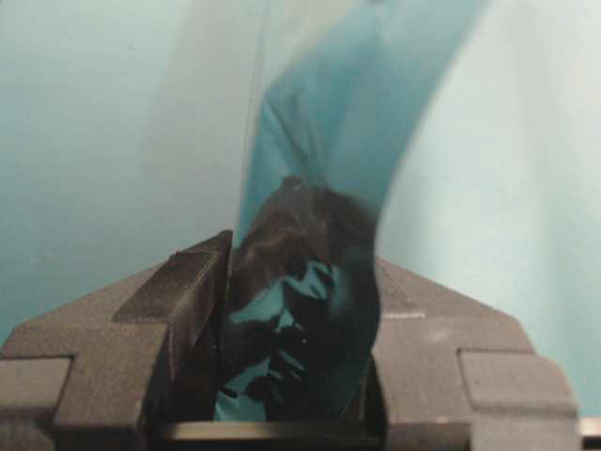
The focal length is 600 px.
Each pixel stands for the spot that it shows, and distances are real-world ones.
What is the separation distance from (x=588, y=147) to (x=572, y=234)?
0.160 ft

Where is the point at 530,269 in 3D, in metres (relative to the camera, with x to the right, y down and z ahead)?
(0.087, 0.017, 0.215)

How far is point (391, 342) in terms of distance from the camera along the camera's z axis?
0.09m

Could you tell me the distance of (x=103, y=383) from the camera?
83mm

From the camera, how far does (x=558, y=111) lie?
26.2cm

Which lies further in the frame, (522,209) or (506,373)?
(522,209)

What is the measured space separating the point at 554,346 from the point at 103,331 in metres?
0.16

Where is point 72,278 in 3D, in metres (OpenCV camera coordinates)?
(-0.065, 0.017, 0.180)

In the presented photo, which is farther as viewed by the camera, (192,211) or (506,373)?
(192,211)

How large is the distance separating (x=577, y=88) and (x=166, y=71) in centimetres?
18.4

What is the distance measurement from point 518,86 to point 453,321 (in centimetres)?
20.0

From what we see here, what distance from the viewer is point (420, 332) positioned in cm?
9.6

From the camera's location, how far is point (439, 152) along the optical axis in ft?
0.78

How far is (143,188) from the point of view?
7.93 inches

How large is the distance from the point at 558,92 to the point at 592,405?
0.14 meters

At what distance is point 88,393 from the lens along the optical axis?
0.08 m

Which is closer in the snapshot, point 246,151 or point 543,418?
point 543,418

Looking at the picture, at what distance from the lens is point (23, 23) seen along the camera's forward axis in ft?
0.76

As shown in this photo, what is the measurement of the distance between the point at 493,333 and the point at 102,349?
0.06 metres

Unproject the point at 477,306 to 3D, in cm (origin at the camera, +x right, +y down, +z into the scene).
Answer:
(3.3, 1.5, 10.4)

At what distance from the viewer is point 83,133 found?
0.21 meters
